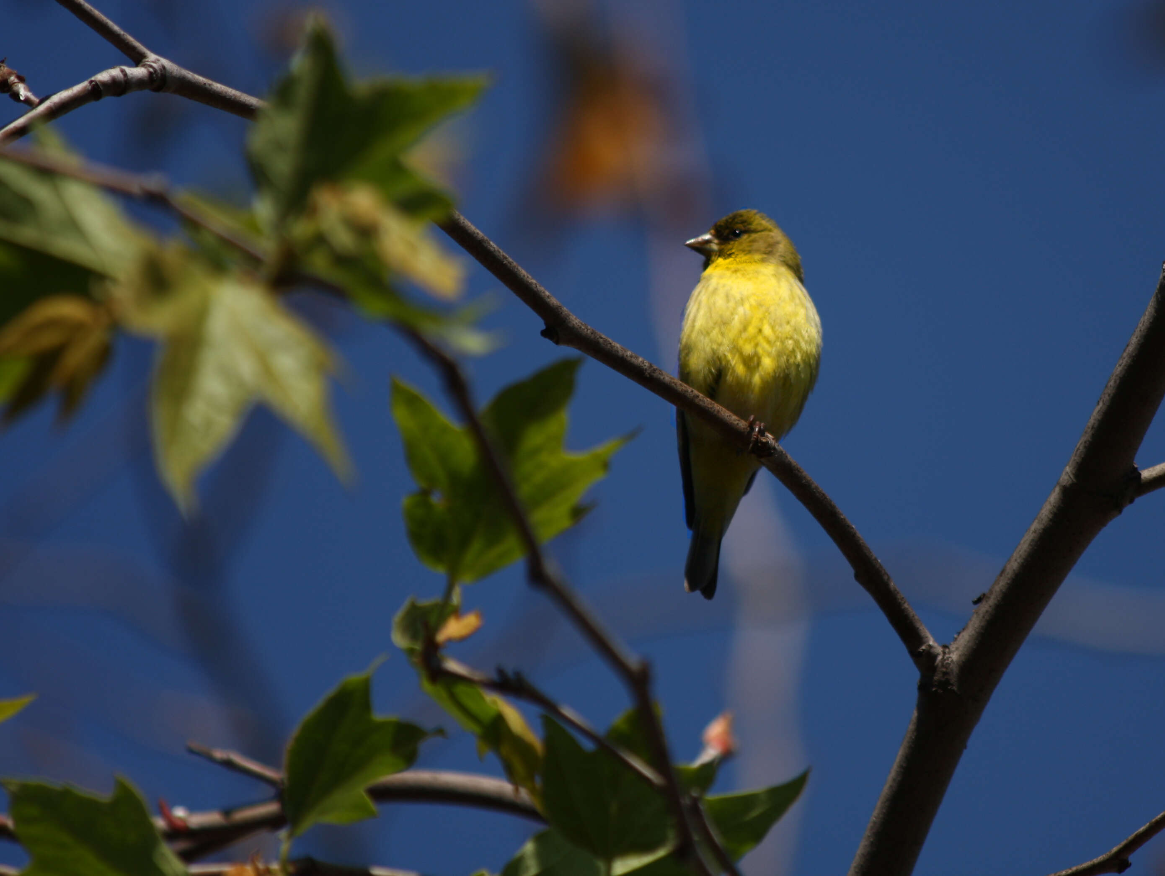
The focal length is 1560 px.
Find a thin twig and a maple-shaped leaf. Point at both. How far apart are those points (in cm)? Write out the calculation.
Thin twig: at (379, 791), depth ≈ 44.2 cm
Maple-shaped leaf: at (221, 362), depth ≈ 31.4 cm
Difference in the image plane ≈ 11.7 cm
Depth difference = 44.2 - 31.4 = 12.8 cm
Straight-line distance = √(difference in the image plane² + depth difference²) = √(11.7² + 12.8²) = 17.3 cm
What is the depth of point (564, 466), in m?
0.377
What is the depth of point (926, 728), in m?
0.447
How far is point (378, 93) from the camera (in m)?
0.329
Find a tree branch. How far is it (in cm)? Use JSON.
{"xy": [716, 418], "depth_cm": 49.4}
